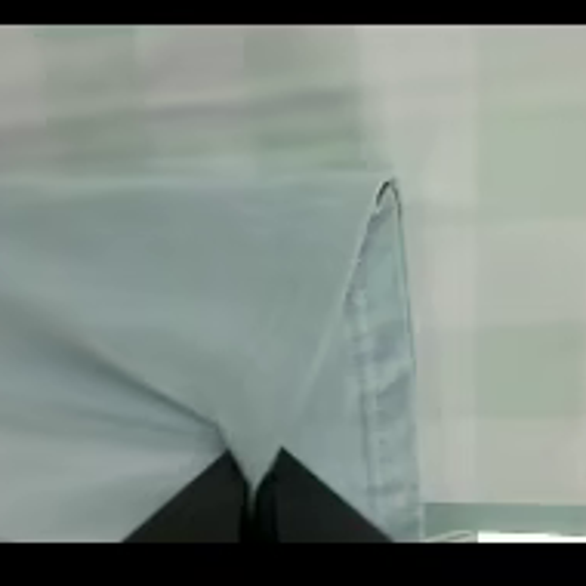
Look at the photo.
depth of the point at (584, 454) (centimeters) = 28.8
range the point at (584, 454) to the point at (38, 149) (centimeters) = 24.7
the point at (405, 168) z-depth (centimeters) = 26.3
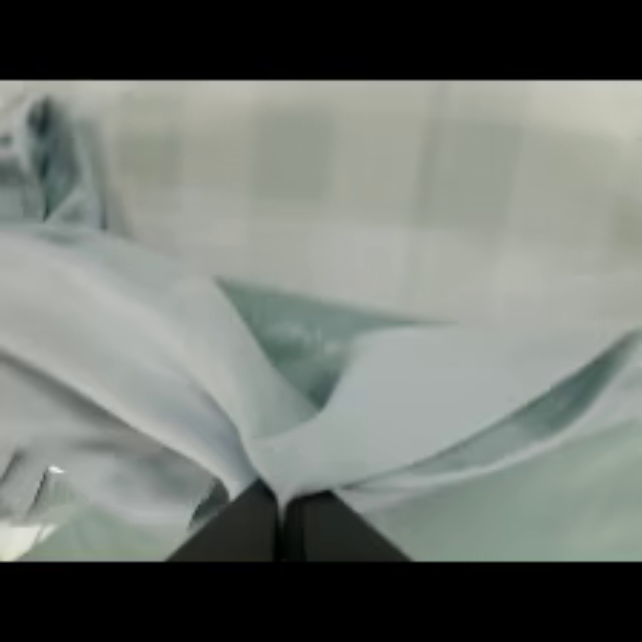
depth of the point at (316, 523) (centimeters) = 15.2
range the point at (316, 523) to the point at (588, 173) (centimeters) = 18.2
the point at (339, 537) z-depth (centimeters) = 14.3
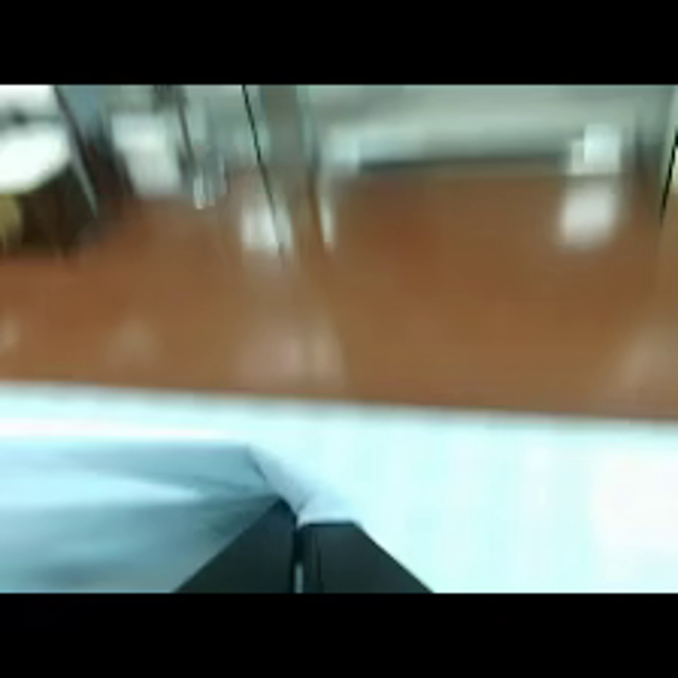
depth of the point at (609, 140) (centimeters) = 121.3
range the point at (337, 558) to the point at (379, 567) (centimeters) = 1.0
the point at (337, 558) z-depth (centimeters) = 14.9
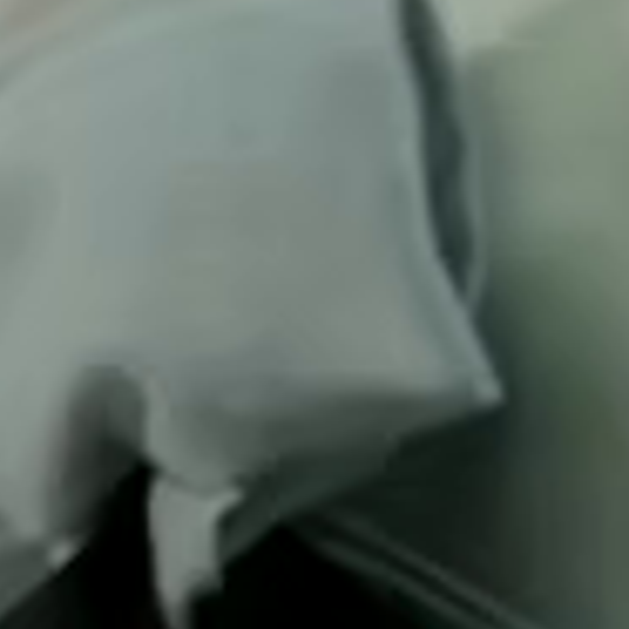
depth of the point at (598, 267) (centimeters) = 15.7
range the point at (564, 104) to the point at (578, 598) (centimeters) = 5.0
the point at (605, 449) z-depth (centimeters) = 16.0
